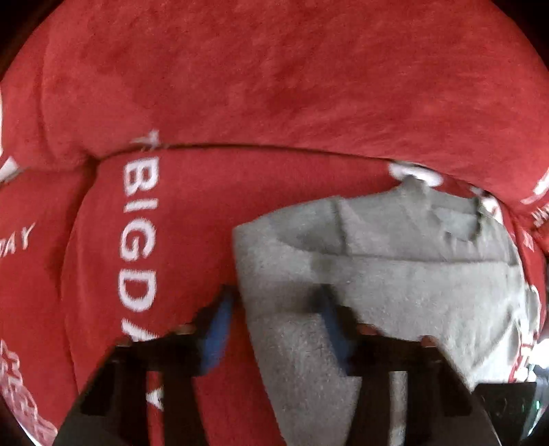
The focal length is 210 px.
### Estimate depth: the red blanket located at (x=275, y=86). Report lengths in m. Number only.
0.093

### What is the depth value of the grey garment located at (x=395, y=281)? Report lengths in m. Number only.
0.118

### hey which is further back, the spot at (x=385, y=259) or the spot at (x=282, y=361)
spot at (x=385, y=259)

### What distance is the spot at (x=261, y=413) from the camera at? Report lengths in m. Number only.
0.105

### Which lies at the greater depth: the spot at (x=178, y=155) or the spot at (x=403, y=108)?
spot at (x=178, y=155)

### Where along the depth axis is the spot at (x=393, y=355), counting from the camera? Report lengths in m. Number only.
0.061

### What's the z-distance of the spot at (x=181, y=361) from the camera? Report lengths in m. Number only.
0.064

